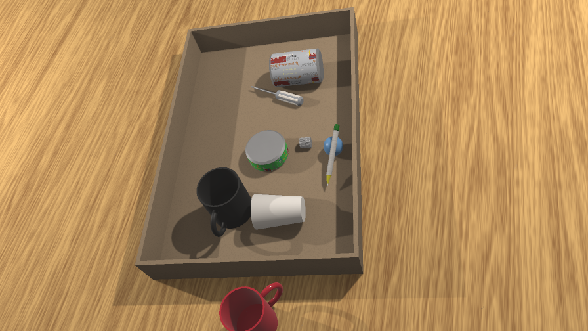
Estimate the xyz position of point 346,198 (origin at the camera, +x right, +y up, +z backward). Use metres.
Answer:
(0.100, -0.063, -0.982)

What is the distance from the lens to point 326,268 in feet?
2.907

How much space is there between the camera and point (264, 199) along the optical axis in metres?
0.946

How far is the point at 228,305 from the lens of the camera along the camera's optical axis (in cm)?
85.1

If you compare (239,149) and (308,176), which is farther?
(239,149)

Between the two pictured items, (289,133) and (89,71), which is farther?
(89,71)

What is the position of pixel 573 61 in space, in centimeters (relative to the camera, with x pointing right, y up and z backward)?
(56.8, 21.1, -104.3)

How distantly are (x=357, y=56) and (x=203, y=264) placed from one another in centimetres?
58.5

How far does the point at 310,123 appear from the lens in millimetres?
1099

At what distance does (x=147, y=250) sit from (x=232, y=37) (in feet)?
1.850

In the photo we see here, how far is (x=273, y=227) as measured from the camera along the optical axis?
98.2cm

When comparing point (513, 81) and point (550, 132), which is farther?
point (513, 81)

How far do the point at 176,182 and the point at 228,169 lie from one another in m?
0.179

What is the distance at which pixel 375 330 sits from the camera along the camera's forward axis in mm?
844

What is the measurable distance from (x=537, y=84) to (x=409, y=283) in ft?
1.617

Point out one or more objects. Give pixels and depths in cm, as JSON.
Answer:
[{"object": "cup", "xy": [276, 210], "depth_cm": 93.3}, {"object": "ball", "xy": [329, 144], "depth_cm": 101.3}, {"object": "screwdriver", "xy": [285, 96], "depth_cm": 112.5}]

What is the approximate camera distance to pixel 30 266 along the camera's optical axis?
105.7 centimetres

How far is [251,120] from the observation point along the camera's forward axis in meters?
1.137
